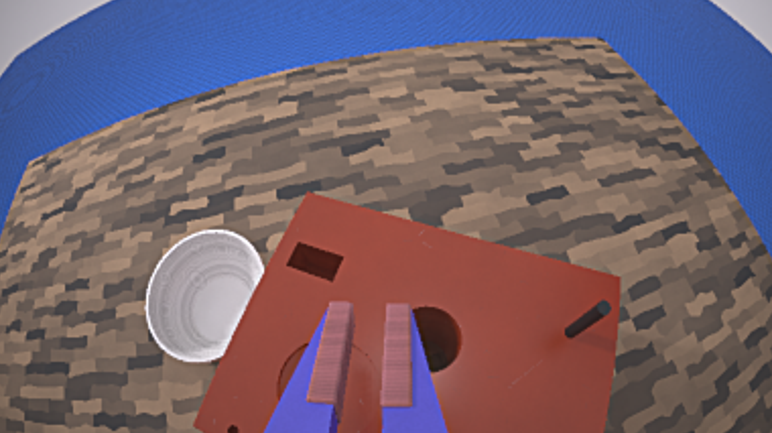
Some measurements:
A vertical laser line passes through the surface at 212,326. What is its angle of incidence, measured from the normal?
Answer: 2 deg
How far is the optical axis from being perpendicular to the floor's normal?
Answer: 57 deg
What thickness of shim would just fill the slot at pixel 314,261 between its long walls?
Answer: 15 mm
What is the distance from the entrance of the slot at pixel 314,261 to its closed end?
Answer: 25 mm
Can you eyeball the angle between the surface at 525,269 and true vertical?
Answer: 90 deg
